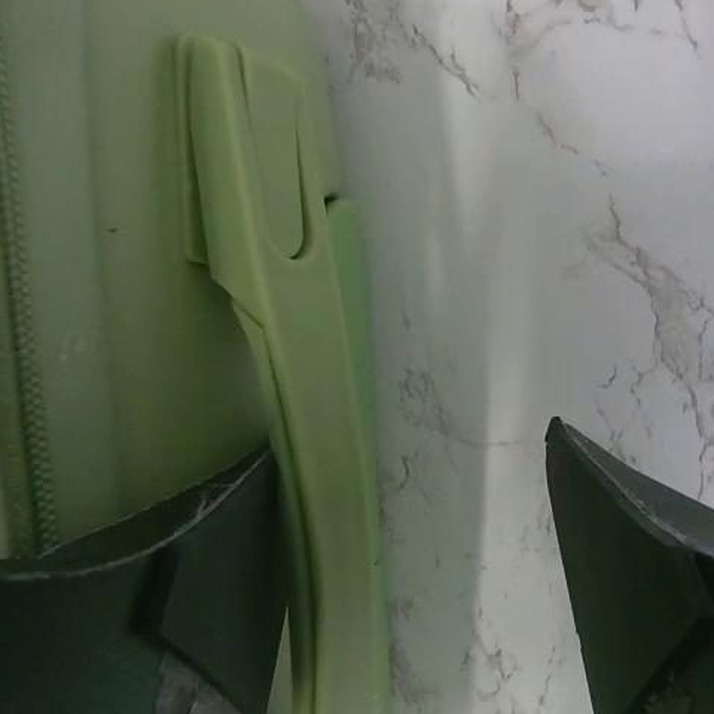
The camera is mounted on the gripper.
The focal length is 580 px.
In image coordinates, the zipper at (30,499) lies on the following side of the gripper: left.
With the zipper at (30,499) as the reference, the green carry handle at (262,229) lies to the right in the picture.
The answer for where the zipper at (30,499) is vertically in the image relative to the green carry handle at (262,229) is down.
